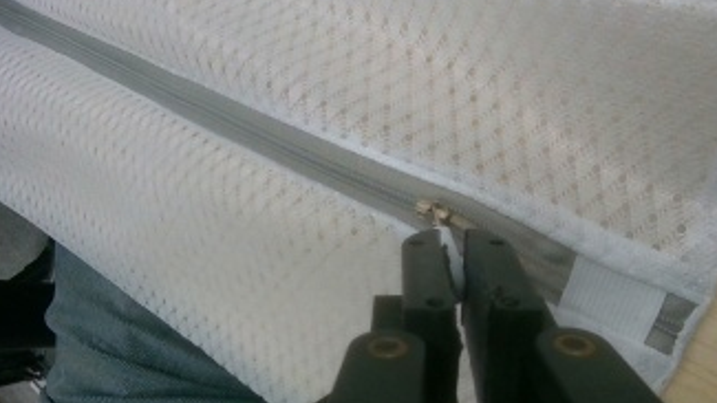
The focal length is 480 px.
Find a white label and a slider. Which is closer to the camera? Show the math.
White label: pixel (632, 307), depth ≈ 13.2 cm
Slider: pixel (433, 210), depth ≈ 15.4 cm
Depths: 13.2 < 15.4
Closer to the camera: white label
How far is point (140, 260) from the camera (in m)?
0.216
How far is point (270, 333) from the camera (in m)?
0.186
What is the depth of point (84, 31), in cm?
23.7
